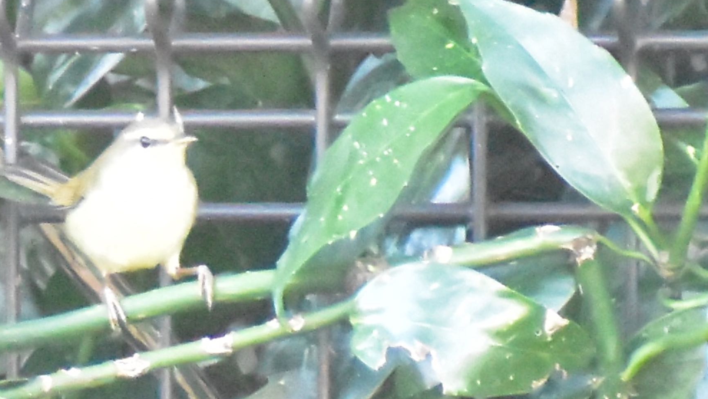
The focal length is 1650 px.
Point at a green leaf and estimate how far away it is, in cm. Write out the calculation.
Position in the image: (465, 329)
Opposite edges: (356, 304), (590, 358)
Apparent span = √((590 - 356)² + (358 - 304)²) = 240 px
Actual span ≈ 7.4 cm
Depth = focal length · actual span / apparent span = 1650 · 7.4 / 240 = 50.9 cm
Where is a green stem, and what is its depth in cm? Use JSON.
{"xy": [190, 298], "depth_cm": 53.2}
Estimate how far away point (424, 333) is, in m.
0.506
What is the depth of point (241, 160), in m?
0.608
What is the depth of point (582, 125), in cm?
50.8
